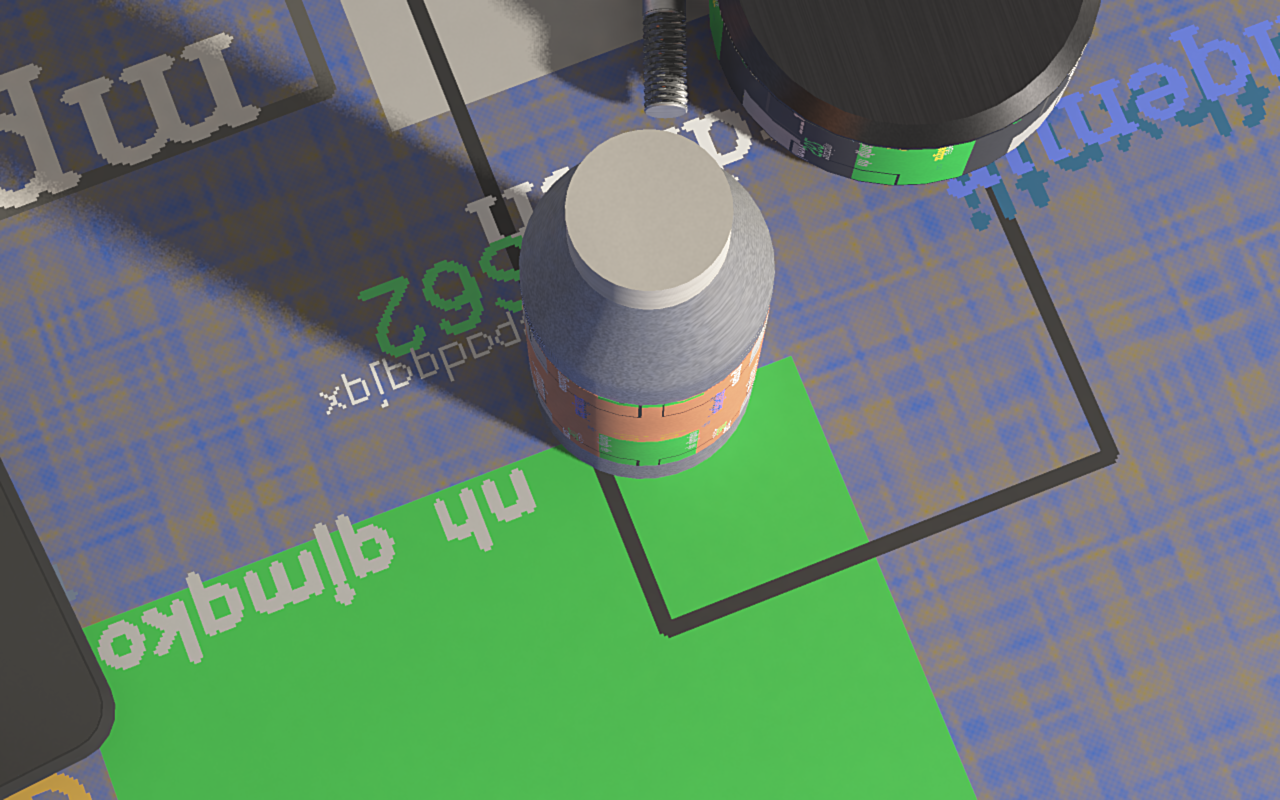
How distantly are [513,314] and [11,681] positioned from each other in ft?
0.441

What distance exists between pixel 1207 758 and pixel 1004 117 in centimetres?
14.4

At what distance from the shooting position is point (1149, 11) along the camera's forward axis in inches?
25.27

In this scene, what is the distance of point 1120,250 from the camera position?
629mm

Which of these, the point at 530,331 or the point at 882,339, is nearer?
the point at 530,331

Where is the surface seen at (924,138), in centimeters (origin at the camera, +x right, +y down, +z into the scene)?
(6.1, -5.6, 60.1)

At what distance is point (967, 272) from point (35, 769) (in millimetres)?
230

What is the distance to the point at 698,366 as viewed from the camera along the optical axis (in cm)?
53.0

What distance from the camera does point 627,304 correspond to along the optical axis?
50.9 cm

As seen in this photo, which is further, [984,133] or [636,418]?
[984,133]

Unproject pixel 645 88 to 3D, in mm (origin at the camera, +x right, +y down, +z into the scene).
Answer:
(1, -69, 625)

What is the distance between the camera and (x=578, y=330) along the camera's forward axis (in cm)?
52.5

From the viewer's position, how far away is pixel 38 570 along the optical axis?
60.3cm

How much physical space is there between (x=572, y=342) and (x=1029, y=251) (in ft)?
0.471

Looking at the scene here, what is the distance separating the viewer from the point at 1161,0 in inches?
25.29

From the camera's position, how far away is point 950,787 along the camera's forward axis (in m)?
0.603
